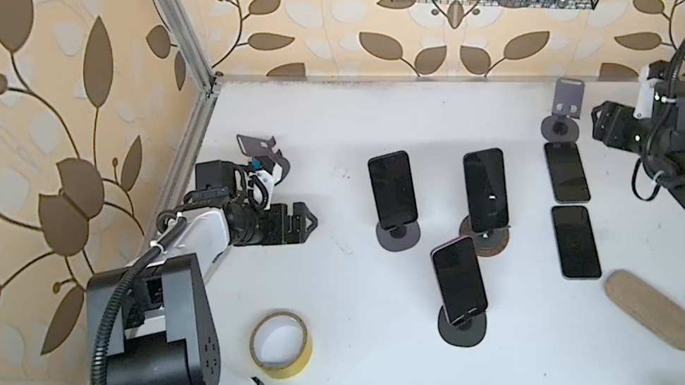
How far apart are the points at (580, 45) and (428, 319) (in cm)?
69.7
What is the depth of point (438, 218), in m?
0.991
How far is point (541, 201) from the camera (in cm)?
101.9
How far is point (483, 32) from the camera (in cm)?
115.9
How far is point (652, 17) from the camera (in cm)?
111.6
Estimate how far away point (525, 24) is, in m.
1.143
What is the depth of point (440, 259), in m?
0.759
